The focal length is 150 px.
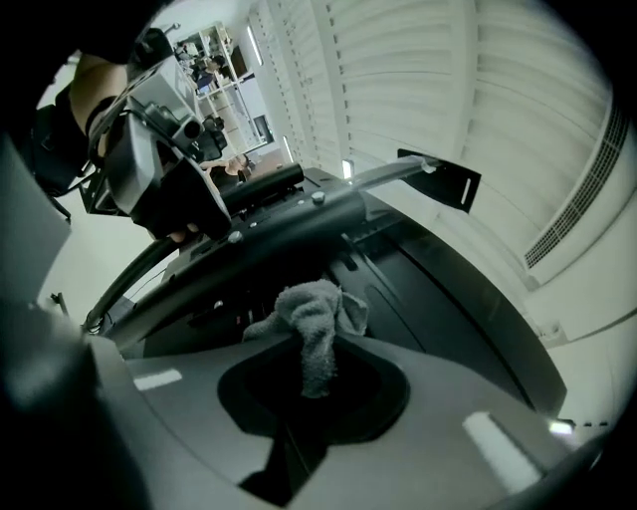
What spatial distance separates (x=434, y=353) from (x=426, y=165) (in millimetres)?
344

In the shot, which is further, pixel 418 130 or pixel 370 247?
pixel 418 130

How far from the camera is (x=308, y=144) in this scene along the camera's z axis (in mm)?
3363

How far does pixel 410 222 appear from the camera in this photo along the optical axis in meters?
0.31

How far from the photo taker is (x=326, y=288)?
0.11 meters

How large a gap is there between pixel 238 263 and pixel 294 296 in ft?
0.22

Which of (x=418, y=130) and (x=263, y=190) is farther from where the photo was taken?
(x=418, y=130)

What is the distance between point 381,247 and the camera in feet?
0.88

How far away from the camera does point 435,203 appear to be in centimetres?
125.5

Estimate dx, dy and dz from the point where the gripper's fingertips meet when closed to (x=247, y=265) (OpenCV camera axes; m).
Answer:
(-0.060, -0.043, 0.027)

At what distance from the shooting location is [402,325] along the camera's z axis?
102 mm

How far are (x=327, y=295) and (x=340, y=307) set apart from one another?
1.5 cm

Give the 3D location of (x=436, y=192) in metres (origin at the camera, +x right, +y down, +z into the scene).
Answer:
(0.329, -0.174, 0.341)

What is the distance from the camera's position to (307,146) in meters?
3.44

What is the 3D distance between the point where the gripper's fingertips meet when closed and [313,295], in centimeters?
2.6

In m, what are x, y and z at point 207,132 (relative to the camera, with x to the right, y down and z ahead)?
(-1.787, -1.962, 1.690)

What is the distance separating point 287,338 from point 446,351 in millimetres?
195

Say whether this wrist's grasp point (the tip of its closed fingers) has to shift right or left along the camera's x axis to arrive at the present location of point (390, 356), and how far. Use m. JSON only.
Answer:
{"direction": "right", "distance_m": 0.042}

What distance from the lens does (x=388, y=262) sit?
0.24 metres

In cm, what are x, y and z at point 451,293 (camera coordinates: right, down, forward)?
(20.0, 5.8, 18.1)

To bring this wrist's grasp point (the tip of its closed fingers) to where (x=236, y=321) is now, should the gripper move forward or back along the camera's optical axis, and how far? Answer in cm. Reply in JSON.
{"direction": "forward", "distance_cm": 9.3}

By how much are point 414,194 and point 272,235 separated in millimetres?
1992

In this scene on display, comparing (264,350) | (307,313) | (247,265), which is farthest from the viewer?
(247,265)

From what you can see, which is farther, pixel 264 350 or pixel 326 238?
pixel 326 238

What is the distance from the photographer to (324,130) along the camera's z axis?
2.58m

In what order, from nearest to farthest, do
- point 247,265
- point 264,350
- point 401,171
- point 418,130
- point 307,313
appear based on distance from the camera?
point 264,350 → point 307,313 → point 247,265 → point 401,171 → point 418,130

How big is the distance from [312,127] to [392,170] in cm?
397.1
